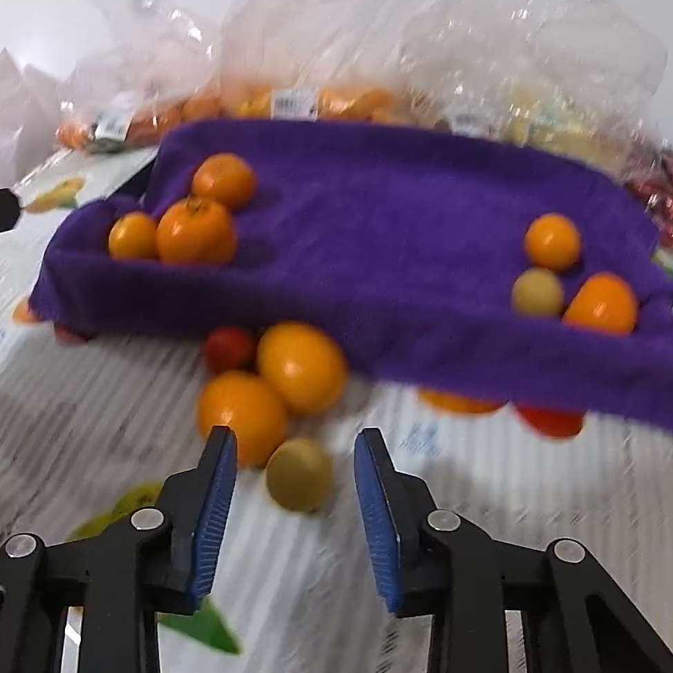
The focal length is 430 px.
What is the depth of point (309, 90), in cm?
36.2
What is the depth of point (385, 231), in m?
0.253
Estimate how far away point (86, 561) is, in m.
0.067
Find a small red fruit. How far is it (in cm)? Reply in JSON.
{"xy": [229, 347], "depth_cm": 17.5}
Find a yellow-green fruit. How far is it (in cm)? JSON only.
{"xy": [298, 473], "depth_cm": 13.6}
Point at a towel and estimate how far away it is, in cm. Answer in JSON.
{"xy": [378, 221], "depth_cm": 26.0}
